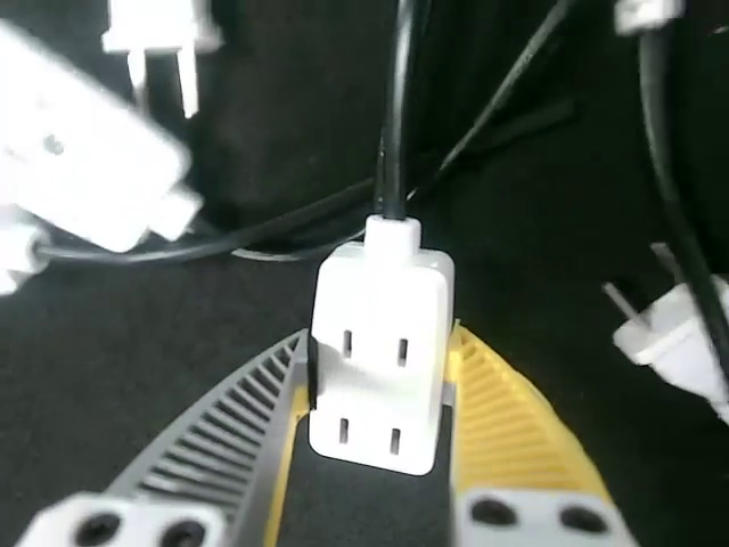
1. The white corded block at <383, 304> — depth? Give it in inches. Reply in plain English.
The distance from the camera to the white corded block at <383, 304> is 4.6 in.
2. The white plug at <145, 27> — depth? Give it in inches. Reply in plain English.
The distance from the camera to the white plug at <145, 27> is 4.6 in.
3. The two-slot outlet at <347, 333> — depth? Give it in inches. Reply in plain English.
The distance from the camera to the two-slot outlet at <347, 333> is 4.8 in.
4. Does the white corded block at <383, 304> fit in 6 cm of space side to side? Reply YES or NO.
YES
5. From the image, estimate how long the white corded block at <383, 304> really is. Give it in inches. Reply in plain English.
The overall length of the white corded block at <383, 304> works out to 2.3 in.
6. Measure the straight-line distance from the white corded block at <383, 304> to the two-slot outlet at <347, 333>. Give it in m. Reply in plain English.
Taking depth into account, the white corded block at <383, 304> and the two-slot outlet at <347, 333> are 0.012 m apart.
